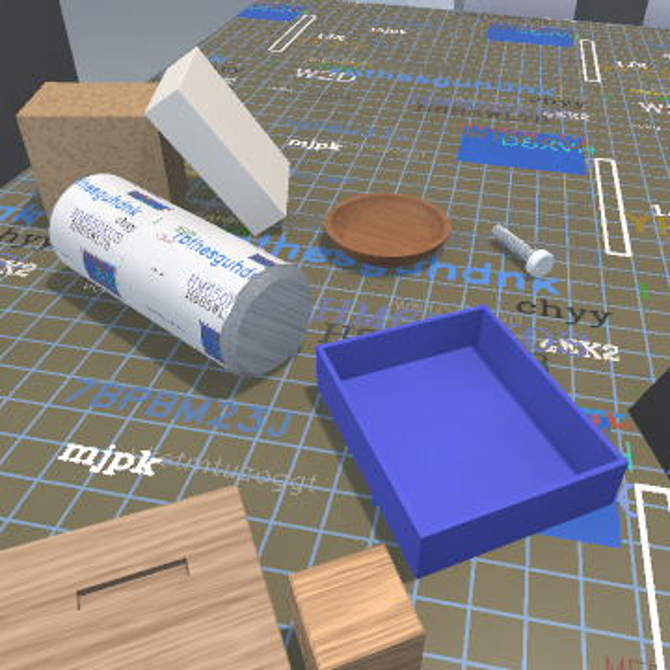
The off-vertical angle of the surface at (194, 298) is 34°.
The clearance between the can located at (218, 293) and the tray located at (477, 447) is 2 centimetres.
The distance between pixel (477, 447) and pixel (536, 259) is 13 centimetres.
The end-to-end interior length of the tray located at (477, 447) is 10 centimetres.
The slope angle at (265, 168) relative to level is 56°.
